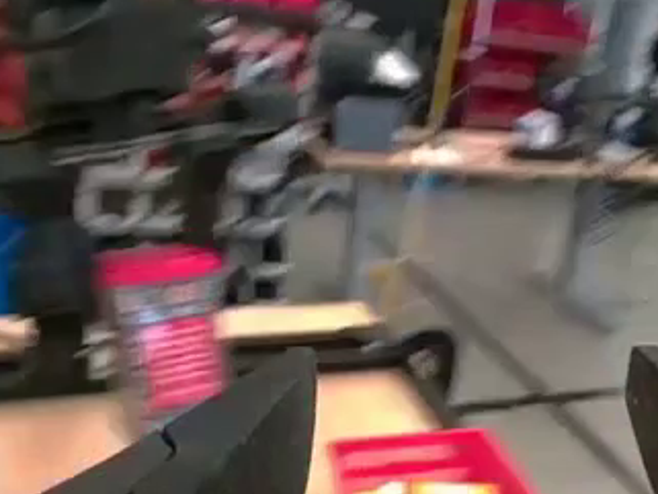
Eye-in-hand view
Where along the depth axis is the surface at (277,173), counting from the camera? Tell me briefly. The camera is 7.5 ft from the surface at (277,173).
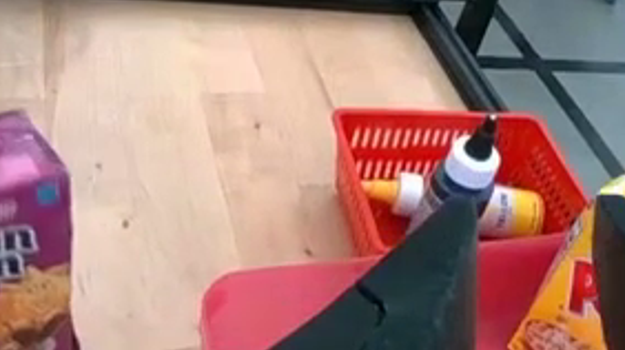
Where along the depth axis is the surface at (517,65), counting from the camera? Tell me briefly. The camera is 7.2 ft from the surface at (517,65).
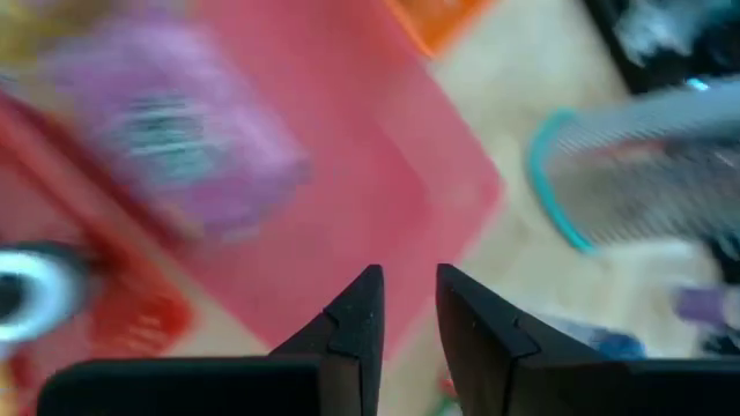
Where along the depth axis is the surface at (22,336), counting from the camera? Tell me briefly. The camera is 0.4 ft from the surface at (22,336).
